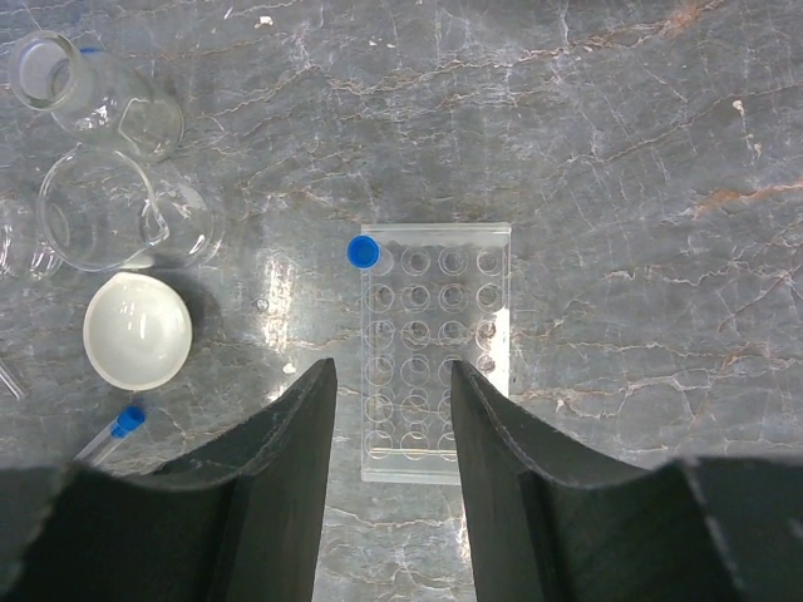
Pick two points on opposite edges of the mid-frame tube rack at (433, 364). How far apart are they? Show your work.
Actual span ≈ 15.1 cm
Edge pixels: (432, 223), (432, 484)
Span in the image = 484 - 223 = 261 px
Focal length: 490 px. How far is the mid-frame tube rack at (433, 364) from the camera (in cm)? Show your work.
Distance = focal length · actual span / span in the image = 490 · 15.1 / 261 = 28.3 cm
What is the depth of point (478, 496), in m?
0.096
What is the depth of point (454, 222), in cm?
27.7
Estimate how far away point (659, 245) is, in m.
0.267
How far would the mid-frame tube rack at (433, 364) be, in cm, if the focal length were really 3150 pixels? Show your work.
Distance = focal length · actual span / span in the image = 3150 · 15.1 / 261 = 182.2 cm
